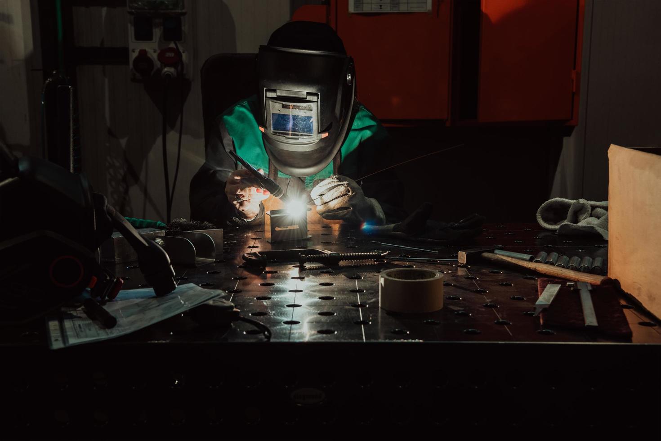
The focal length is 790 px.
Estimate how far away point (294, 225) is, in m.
1.588
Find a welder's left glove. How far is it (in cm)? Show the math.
Location: (346, 201)
Edge pixels: (313, 188), (385, 219)
Size in the image = √((385 - 313)² + (219 - 188)²) = 78 px
Physical size ≈ 17.2 cm
Depth = focal length · physical size / size in the image = 790 · 17.2 / 78 = 174.2 cm
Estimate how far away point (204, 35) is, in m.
2.576
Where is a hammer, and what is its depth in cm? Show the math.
Location: (527, 263)
Edge pixels: (459, 252), (607, 280)
Size in the image = √((607 - 459)² + (280 - 252)²) = 151 px
Physical size ≈ 26.6 cm
Depth = focal length · physical size / size in the image = 790 · 26.6 / 151 = 139.2 cm
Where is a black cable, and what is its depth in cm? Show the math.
Location: (180, 125)
Edge pixels: (168, 221), (176, 42)
Size in the image = √((176 - 168)² + (221 - 42)²) = 179 px
Physical size ≈ 59.6 cm
Depth = focal length · physical size / size in the image = 790 · 59.6 / 179 = 263.0 cm
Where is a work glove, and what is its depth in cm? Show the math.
Location: (430, 227)
Edge pixels: (363, 229), (480, 227)
Size in the image = √((480 - 363)² + (229 - 227)²) = 117 px
Physical size ≈ 23.9 cm
Depth = focal length · physical size / size in the image = 790 · 23.9 / 117 = 161.4 cm
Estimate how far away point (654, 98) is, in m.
2.305
